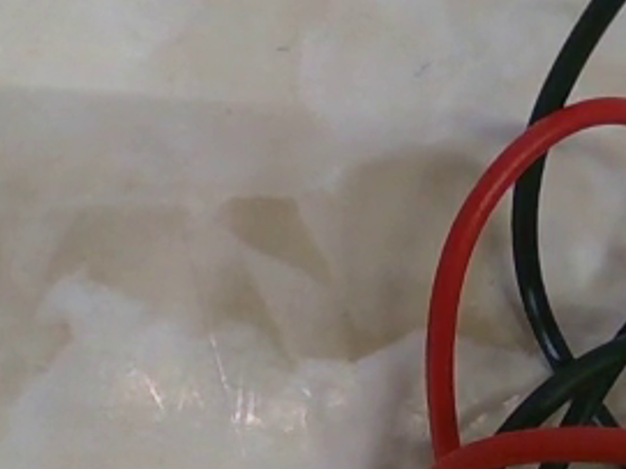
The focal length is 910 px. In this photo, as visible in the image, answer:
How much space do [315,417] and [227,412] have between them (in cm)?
1.1

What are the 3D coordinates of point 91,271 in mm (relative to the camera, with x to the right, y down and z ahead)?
(-25, 4, 103)

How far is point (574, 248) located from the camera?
126 mm

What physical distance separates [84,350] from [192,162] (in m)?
0.03

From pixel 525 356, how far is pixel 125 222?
56 mm

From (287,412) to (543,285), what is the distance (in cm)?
4.0

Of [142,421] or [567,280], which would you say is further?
[567,280]

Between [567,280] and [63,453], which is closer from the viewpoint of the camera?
[63,453]

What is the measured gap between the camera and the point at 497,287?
12.1cm

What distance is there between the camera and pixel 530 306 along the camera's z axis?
0.393 feet

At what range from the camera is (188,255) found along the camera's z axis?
0.350ft

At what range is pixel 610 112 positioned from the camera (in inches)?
4.51

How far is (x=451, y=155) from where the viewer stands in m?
0.12

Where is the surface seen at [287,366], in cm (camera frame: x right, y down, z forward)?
(-0.3, 1.6, 11.0)

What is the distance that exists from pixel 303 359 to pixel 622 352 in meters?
0.04

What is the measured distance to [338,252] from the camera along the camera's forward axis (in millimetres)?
114

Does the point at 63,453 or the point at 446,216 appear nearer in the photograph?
the point at 63,453

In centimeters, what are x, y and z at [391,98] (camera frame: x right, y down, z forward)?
(1.0, -1.8, 11.9)

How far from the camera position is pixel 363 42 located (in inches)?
4.65

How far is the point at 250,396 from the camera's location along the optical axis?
0.11m
